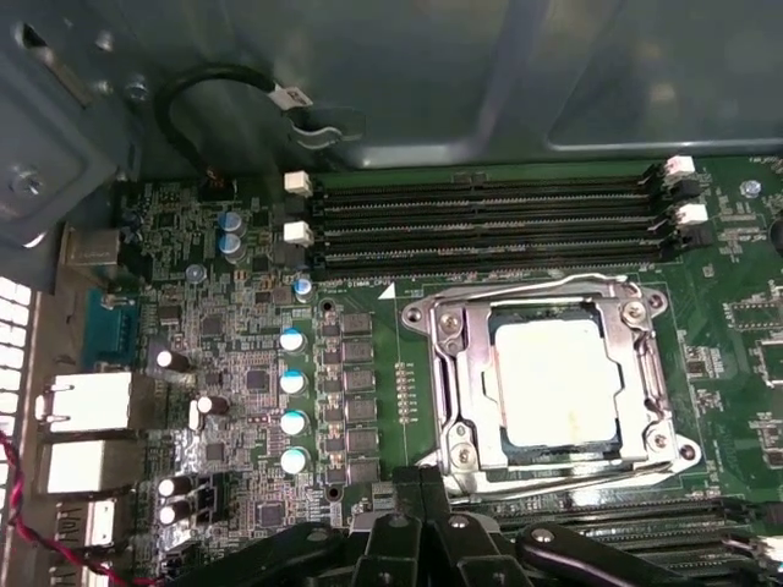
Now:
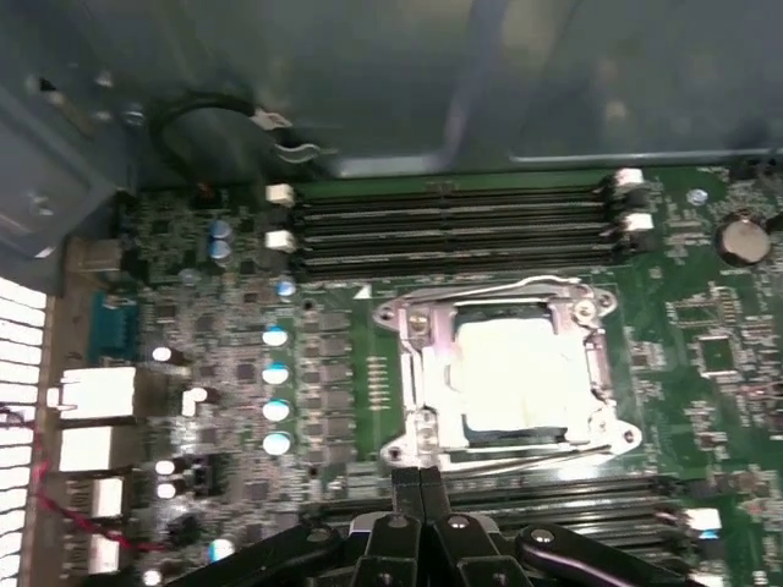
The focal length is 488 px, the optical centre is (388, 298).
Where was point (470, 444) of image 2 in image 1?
[510, 461]
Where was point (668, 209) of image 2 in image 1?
[719, 202]
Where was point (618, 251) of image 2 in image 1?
[669, 246]
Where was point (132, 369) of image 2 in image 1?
[128, 375]
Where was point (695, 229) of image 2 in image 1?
[749, 223]
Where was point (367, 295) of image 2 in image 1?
[392, 294]
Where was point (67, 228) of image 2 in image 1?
[59, 213]
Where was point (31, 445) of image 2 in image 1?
[7, 462]
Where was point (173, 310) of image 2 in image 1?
[177, 310]
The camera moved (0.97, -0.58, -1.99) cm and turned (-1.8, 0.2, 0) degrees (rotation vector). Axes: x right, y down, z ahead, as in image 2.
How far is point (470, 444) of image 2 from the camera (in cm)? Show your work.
Same point in image 1: (510, 461)
Lens distortion: small
Corrected for the turn = (510, 461) rotated by (1.8, -0.2, 0) degrees = (507, 444)
Shift in x = 507 − 470 = 37 px
Pixels from centre = 507 − 388 = 119 px
Depth = (focal length × move right − pixels from centre × move ahead) ÷ shift = (488 × 0.97 − 119 × (-1.99)) ÷ 37 = (473.36 − (-236.81)) ÷ 37 = 710.17 ÷ 37 = 19.2 cm
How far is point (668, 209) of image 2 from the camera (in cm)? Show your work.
Same point in image 1: (719, 202)
Lens distortion: small
Corrected for the turn = (719, 202) rotated by (1.8, -0.2, 0) degrees = (719, 186)
Shift in x = 719 − 668 = 51 px
Pixels from centre = 719 − 388 = 331 px
Depth = (focal length × move right − pixels from centre × move ahead) ÷ shift = (488 × 0.97 − 331 × (-1.99)) ÷ 51 = (473.36 − (-658.69)) ÷ 51 = 1132.05 ÷ 51 = 22.2 cm
